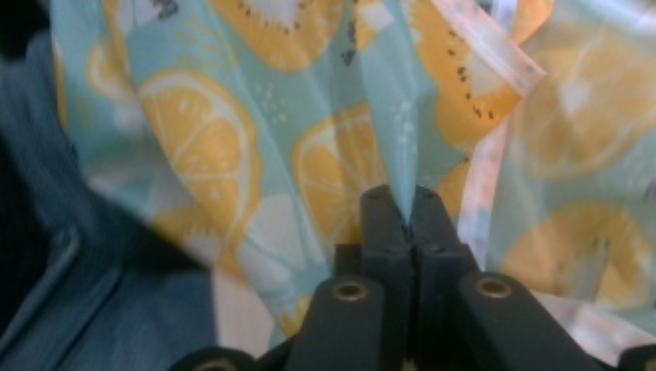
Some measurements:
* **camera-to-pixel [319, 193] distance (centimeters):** 11.9
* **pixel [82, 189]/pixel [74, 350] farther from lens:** pixel [82, 189]
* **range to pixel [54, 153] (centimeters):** 29.0
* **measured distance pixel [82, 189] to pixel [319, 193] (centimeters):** 22.2
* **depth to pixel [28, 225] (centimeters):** 25.5
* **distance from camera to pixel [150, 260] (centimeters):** 27.1
